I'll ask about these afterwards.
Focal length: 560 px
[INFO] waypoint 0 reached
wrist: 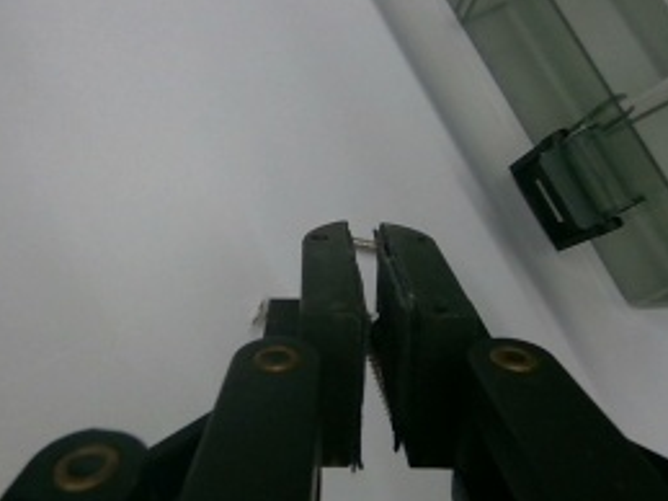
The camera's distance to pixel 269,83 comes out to 16.1 cm.
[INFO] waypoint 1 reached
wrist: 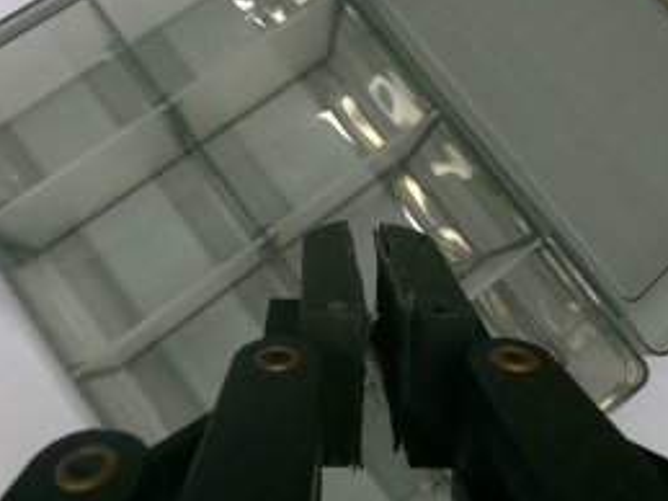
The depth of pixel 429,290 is 7.7 cm.
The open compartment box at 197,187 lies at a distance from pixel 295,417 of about 15.1 cm.
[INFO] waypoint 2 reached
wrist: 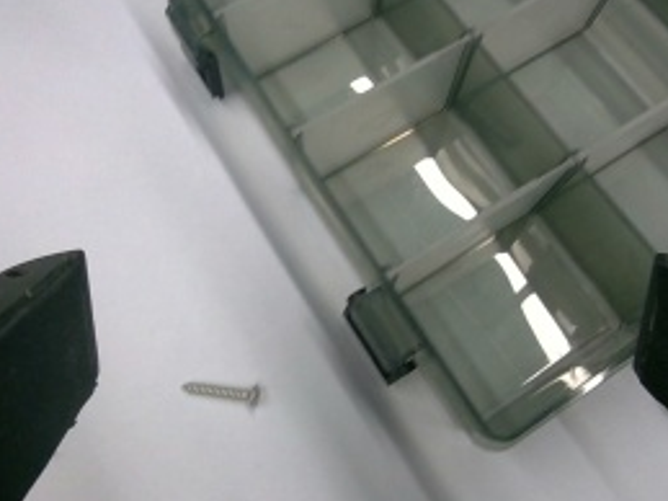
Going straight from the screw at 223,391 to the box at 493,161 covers 12.1 cm.
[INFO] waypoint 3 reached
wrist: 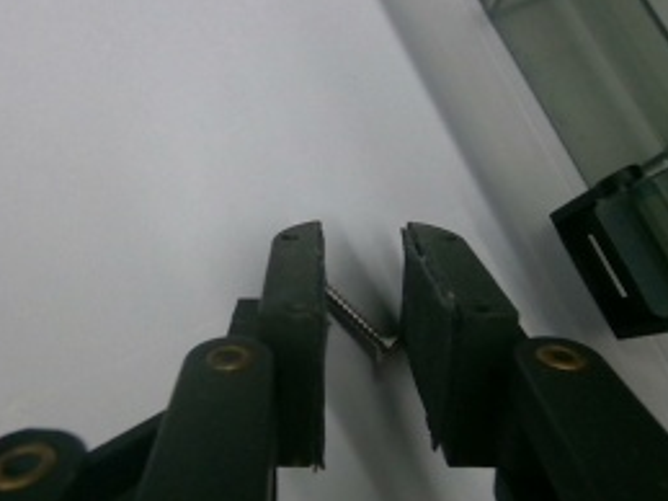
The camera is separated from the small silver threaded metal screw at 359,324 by 11.1 cm.
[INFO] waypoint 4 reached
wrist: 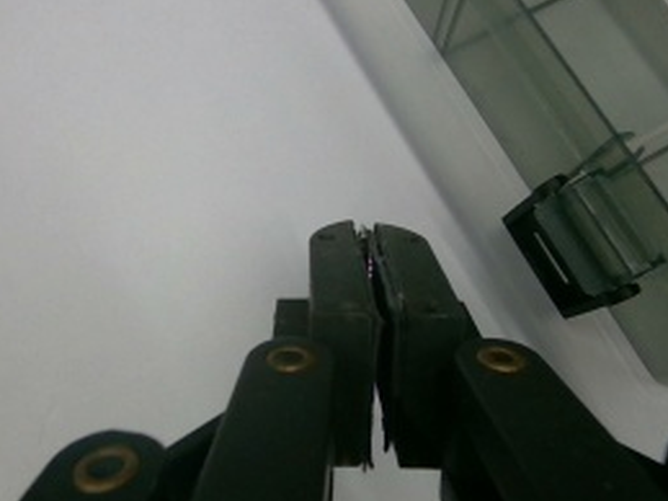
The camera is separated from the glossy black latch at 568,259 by 11.3 cm.
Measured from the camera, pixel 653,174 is 13.9 cm away.
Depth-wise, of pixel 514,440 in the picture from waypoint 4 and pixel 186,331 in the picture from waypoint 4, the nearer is pixel 514,440 in the picture from waypoint 4.
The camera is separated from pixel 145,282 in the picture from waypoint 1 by 19.1 cm.
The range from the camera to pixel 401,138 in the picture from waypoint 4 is 14.2 cm.
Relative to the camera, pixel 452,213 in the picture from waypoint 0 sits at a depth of 15.8 cm.
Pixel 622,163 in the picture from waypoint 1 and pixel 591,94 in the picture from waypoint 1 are 2.9 cm apart.
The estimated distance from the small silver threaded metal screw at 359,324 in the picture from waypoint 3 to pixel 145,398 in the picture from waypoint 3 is 4.5 cm.
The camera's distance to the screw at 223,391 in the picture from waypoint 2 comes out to 17.8 cm.
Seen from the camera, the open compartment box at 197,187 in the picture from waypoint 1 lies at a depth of 19.7 cm.
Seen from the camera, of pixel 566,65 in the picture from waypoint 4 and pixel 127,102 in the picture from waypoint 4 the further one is pixel 127,102 in the picture from waypoint 4.
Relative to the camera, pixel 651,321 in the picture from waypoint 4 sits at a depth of 11.5 cm.
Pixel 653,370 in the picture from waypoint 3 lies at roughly 11.0 cm from the camera.
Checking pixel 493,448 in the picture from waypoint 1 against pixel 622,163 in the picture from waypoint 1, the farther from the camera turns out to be pixel 622,163 in the picture from waypoint 1.
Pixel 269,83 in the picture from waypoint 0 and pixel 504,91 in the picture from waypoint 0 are 6.8 cm apart.
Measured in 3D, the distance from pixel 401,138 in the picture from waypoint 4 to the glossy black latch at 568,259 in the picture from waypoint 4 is 5.1 cm.
